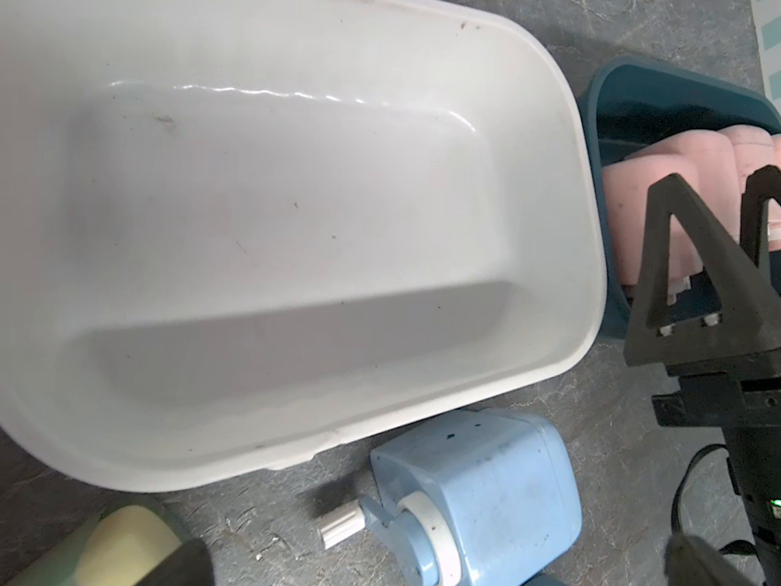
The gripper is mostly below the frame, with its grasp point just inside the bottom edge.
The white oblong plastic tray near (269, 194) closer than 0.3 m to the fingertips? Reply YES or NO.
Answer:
YES.
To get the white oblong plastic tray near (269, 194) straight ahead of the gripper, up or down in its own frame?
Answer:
Up.
